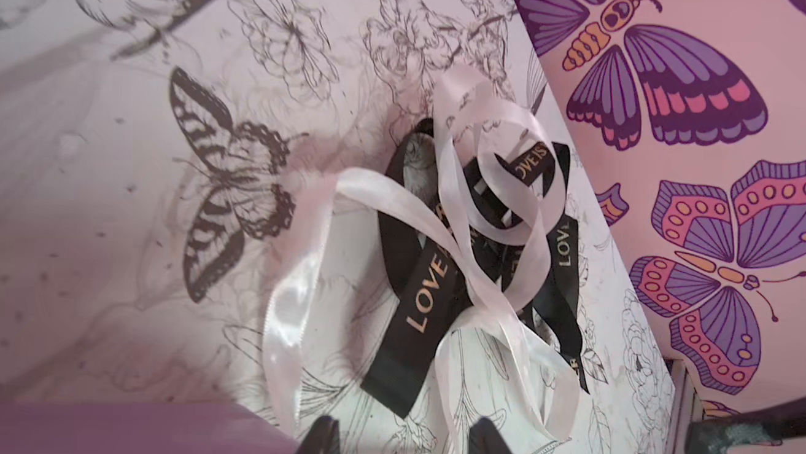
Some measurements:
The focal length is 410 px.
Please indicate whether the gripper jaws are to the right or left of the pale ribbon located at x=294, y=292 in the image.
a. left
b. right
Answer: b
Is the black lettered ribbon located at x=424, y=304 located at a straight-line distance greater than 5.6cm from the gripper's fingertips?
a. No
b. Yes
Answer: b
